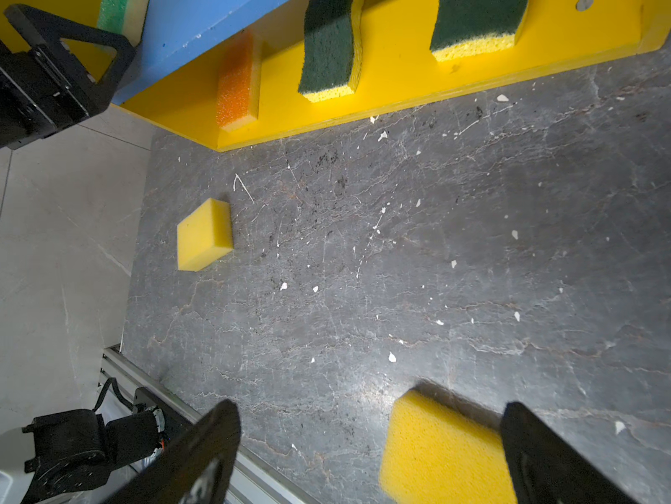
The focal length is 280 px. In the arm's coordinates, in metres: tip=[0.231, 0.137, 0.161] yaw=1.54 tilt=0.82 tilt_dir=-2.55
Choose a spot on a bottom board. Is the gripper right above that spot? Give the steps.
Bottom board: at (401, 87)
Where the gripper would land: (472, 350)
Error right in the image ≈ -0.046 m
Error up in the image ≈ 0.225 m
Image right, in the arm's axes = (cos(yaw), sin(yaw)) = (cos(1.54), sin(1.54)) = (0.031, 1.000)
Image up, in the arm's axes = (-sin(yaw), cos(yaw)) = (-1.000, 0.031)
Move = error right * image right + error up * image up = -0.046 * (0.031, 1.000) + 0.225 * (-1.000, 0.031) = (-0.226, -0.039) m
Target = tip + move = (0.231, 0.137) + (-0.226, -0.039) = (0.005, 0.098) m
Distance to move = sqrt((-0.226)^2 + (-0.039)^2) = 0.229 m
Lined up (within 0.02 m)? 0.229 >= 0.02, so no
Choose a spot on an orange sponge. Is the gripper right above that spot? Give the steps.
Orange sponge: at (237, 83)
Where the gripper would land: (472, 350)
Error right in the image ≈ -0.282 m
Error up in the image ≈ 0.316 m
Image right, in the arm's axes = (cos(yaw), sin(yaw)) = (cos(1.54), sin(1.54)) = (0.031, 1.000)
Image up, in the arm's axes = (-sin(yaw), cos(yaw)) = (-1.000, 0.031)
Move = error right * image right + error up * image up = -0.282 * (0.031, 1.000) + 0.316 * (-1.000, 0.031) = (-0.325, -0.272) m
Target = tip + move = (0.231, 0.137) + (-0.325, -0.272) = (-0.094, -0.135) m
Distance to move = sqrt((-0.325)^2 + (-0.272)^2) = 0.424 m
Lined up (within 0.02 m)? 0.424 >= 0.02, so no
